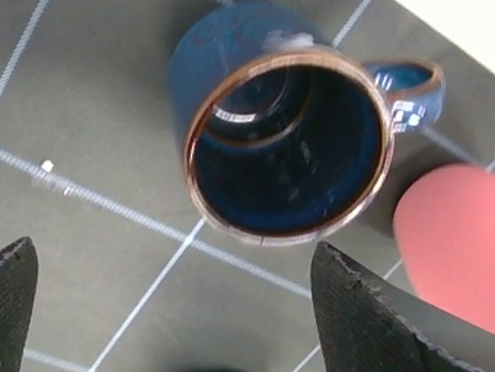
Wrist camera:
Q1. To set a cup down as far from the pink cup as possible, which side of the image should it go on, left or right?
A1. left

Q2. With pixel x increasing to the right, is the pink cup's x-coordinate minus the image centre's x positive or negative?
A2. positive

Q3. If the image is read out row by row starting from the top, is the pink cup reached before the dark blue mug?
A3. no

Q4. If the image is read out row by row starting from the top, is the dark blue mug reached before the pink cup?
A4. yes

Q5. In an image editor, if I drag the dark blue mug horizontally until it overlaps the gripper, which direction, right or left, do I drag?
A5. left

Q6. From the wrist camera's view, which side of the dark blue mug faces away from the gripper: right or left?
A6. right

